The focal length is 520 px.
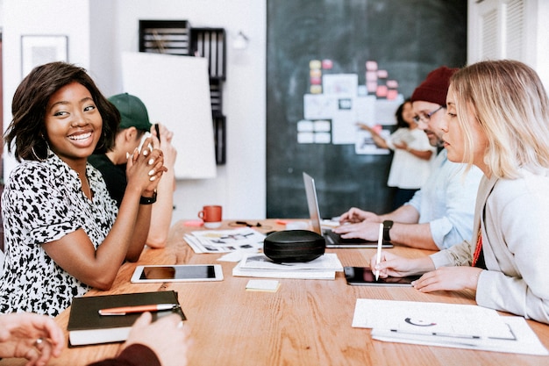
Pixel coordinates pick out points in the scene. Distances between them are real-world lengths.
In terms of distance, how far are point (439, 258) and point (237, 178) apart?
9.65 feet

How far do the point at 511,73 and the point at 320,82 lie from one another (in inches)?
122

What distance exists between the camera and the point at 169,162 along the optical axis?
2.31 metres

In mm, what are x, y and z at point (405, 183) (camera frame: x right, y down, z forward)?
(1014, 0, 4055)

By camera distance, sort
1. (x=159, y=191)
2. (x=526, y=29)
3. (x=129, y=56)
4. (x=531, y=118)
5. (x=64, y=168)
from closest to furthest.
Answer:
(x=531, y=118)
(x=64, y=168)
(x=159, y=191)
(x=526, y=29)
(x=129, y=56)

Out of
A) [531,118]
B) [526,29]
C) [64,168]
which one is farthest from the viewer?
[526,29]

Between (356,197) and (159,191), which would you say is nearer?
(159,191)

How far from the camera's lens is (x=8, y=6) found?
3.61 m

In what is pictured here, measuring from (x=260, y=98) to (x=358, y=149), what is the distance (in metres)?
0.90

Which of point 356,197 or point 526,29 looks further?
point 356,197

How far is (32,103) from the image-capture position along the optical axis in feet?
4.91

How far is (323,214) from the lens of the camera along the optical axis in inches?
169

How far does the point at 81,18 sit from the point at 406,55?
2481 mm

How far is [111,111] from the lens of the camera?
75.2 inches

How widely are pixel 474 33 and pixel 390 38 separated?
0.64 meters

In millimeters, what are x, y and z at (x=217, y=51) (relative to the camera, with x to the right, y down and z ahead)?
(-469, -1074, 4281)

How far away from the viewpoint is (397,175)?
13.5 feet

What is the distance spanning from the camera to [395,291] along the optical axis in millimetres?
1352

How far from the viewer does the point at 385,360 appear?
915mm

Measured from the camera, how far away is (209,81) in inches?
166

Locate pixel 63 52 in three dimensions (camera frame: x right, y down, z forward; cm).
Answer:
(-147, -91, 366)

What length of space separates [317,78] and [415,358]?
354cm

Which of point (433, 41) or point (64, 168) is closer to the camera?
point (64, 168)
